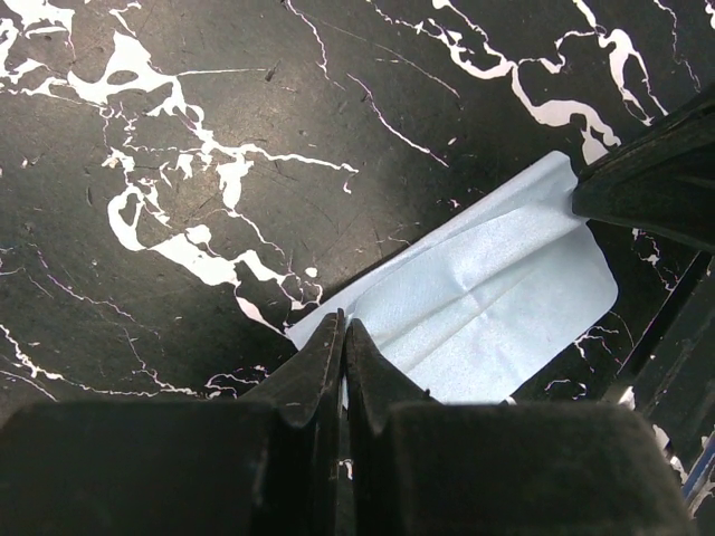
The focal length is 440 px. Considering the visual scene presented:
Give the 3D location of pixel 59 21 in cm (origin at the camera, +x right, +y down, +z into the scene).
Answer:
(-9.7, -8.3, 14.5)

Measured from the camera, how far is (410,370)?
18.0 centimetres

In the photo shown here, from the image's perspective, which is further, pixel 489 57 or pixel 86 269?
pixel 489 57

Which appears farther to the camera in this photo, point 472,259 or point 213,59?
point 472,259

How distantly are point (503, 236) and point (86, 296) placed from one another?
0.525 feet

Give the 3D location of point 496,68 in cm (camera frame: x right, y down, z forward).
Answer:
(6.3, -8.6, 18.5)

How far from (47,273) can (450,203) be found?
0.496ft

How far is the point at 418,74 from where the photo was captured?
6.96 inches

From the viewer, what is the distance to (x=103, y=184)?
15.0cm

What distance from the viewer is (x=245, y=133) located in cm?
16.1

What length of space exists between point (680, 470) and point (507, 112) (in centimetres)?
20.2

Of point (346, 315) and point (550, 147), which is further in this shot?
point (550, 147)

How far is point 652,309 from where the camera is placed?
0.21m

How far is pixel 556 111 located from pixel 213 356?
7.03 inches

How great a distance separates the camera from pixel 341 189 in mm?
171

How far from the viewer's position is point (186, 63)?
15.5 centimetres

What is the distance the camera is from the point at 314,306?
0.557 ft

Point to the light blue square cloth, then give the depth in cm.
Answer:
(493,302), 18.8 cm
